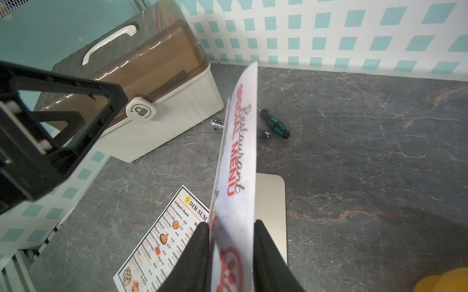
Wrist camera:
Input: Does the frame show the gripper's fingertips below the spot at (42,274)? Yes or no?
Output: No.
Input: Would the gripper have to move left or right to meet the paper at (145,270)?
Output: It's left for the paper at (145,270).
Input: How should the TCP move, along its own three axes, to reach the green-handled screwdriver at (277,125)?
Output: Move the gripper 10.0 centimeters to the right, 4.2 centimeters down and 27.4 centimeters forward.
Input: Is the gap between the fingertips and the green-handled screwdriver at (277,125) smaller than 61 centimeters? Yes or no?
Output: Yes
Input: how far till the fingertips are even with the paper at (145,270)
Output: About 11.6 centimeters, forward only.
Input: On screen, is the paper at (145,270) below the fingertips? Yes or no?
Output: Yes.
